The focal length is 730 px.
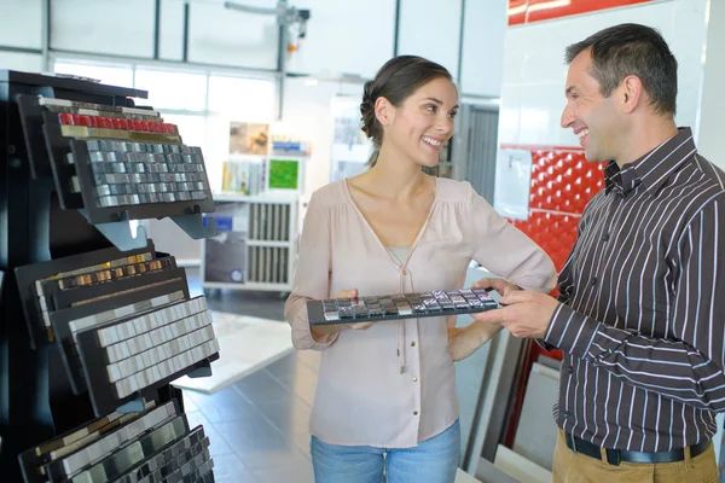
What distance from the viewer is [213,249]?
9.39 meters

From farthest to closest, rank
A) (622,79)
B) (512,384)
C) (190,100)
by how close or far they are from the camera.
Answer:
(190,100), (512,384), (622,79)

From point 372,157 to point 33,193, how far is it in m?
1.57

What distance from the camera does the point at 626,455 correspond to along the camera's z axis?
1771mm

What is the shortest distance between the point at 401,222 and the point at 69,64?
38.5 ft

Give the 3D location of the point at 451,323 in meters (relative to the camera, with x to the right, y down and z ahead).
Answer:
(0.28, 0.26, 2.34)

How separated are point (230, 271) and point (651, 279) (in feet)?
26.4

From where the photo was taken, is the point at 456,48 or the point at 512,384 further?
the point at 456,48

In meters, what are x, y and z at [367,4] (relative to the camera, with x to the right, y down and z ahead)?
(0.10, -4.50, 13.91)

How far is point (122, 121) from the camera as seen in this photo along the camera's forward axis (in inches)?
63.8

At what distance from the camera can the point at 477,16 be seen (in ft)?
47.7

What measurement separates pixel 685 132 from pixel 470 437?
2536 millimetres

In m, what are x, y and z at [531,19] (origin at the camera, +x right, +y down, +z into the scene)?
(0.90, -1.19, 3.93)

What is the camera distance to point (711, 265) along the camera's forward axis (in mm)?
1560

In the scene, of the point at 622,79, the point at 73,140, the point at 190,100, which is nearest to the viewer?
the point at 73,140

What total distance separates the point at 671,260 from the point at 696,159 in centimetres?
29

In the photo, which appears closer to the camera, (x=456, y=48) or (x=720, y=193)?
(x=720, y=193)

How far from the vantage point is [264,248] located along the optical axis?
30.8 feet

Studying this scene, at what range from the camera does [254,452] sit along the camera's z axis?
465 centimetres

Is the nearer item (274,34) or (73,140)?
(73,140)

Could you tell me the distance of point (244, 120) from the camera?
10016 mm

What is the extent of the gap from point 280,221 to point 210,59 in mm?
5023

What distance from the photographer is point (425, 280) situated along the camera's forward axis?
208 cm
